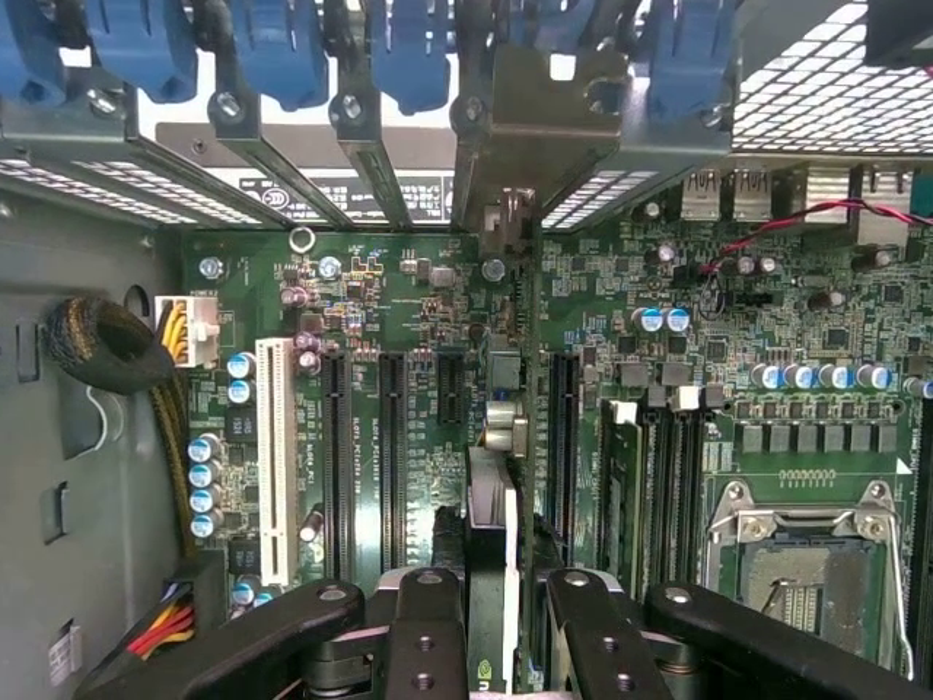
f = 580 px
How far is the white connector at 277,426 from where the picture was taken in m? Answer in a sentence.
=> I'd estimate 0.197 m.
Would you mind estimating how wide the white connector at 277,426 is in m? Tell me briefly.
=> Roughly 0.013 m.
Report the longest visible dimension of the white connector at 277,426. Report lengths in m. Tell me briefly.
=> 0.085 m end to end.
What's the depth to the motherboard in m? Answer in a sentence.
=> It's about 0.215 m away.
